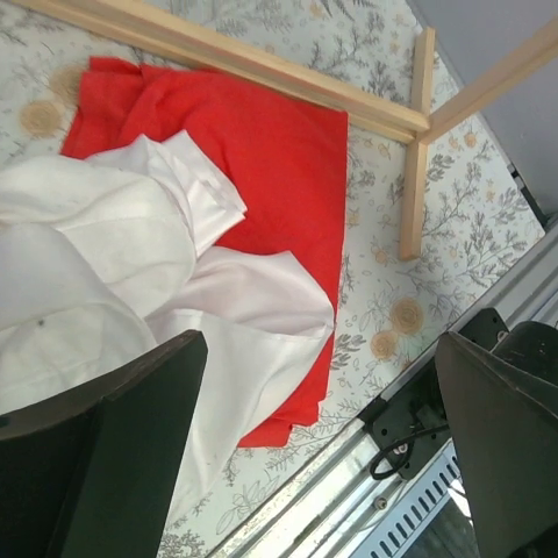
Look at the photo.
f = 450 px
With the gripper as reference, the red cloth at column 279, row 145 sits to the left.
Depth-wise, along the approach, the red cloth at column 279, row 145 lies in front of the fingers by 27.8 centimeters.
